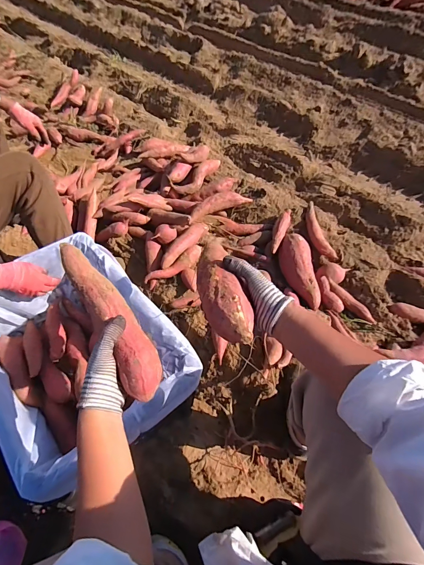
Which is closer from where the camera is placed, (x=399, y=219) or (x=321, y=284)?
(x=321, y=284)

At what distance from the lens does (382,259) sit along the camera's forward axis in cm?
106.8

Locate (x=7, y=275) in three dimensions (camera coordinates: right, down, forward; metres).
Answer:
(-0.464, -0.014, 0.682)

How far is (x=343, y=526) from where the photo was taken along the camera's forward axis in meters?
0.43

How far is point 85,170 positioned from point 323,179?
1.04m

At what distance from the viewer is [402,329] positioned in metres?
0.94

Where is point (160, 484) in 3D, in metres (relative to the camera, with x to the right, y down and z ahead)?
(-0.118, 0.458, 0.697)

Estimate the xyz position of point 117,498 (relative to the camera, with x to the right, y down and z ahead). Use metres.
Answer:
(-0.107, 0.242, 0.341)

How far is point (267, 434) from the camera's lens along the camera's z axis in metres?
0.98

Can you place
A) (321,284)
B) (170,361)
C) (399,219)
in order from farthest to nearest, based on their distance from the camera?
(399,219)
(321,284)
(170,361)

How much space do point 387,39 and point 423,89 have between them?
72.0 centimetres

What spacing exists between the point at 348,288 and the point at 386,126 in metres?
0.94

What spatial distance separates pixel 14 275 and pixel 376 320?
982mm

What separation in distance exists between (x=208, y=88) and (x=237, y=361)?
1716 millimetres

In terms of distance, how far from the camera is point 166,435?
0.74m

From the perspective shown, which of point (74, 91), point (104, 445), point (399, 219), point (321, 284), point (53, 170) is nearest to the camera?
point (104, 445)

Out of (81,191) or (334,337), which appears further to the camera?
(81,191)

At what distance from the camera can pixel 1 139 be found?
1.02 meters

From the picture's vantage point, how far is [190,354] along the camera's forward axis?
2.043 ft

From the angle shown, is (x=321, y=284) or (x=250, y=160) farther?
(x=250, y=160)

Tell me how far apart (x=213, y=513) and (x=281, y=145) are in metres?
1.51

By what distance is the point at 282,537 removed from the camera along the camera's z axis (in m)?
0.53

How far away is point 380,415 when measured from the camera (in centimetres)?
32.9
